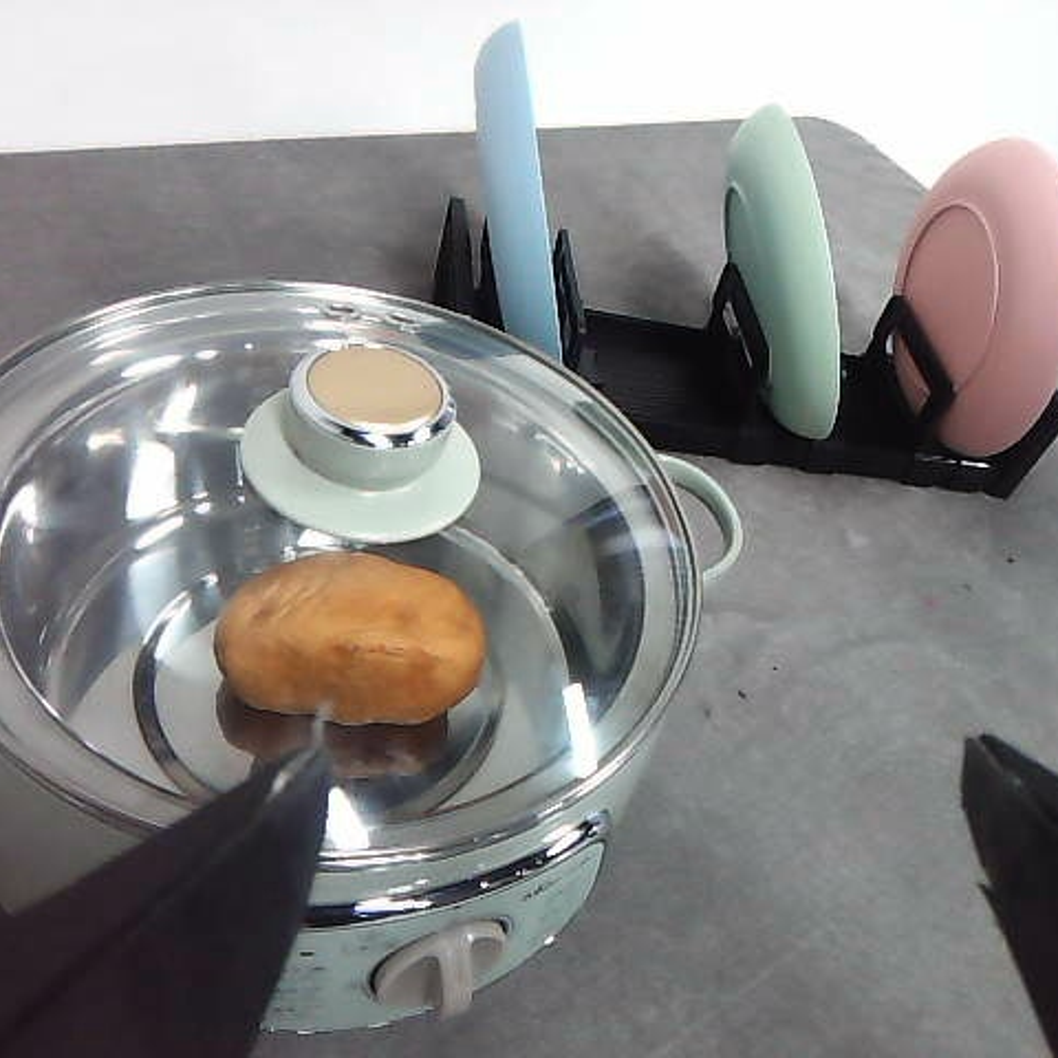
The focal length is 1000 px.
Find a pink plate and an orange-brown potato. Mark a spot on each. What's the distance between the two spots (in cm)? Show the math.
Pink plate: pixel (990, 298), depth ≈ 59.4 cm
Orange-brown potato: pixel (349, 640), depth ≈ 35.1 cm
Difference in the image plane ≈ 35.1 cm
Depth difference = 59.4 − 35.1 = 24.3 cm
Total distance = √(difference in the image plane² + depth difference²) = √(35.1² + 24.3²) = 42.7 cm
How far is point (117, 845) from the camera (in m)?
0.252
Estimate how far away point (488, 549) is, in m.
0.460
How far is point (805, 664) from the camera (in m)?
0.543
